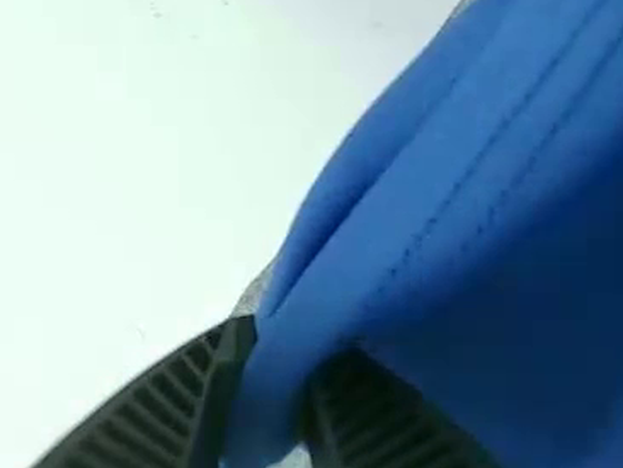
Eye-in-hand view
1. Camera-to-pixel [179, 94] range? Write numbers in words.
Thirty-eight centimetres
2. Distance of pixel [50, 193] from the lens? Write numbers in words.
Thirty-eight centimetres
3. Please tell me the depth of pixel [84, 143] as seen from the camera. Write numbers in words.
Thirty-seven centimetres
4. Using depth, how far is pixel [50, 193] from pixel [179, 94]? Write numbers in words.
Eight centimetres
5. How far is pixel [140, 353] located from pixel [70, 123]? Write numbers in words.
Eighteen centimetres
6. Is pixel [140, 353] at a shallower depth than pixel [92, 125]? (yes/no)
No
7. Distance from pixel [121, 235] to pixel [84, 143]? Write numbers in words.
Six centimetres
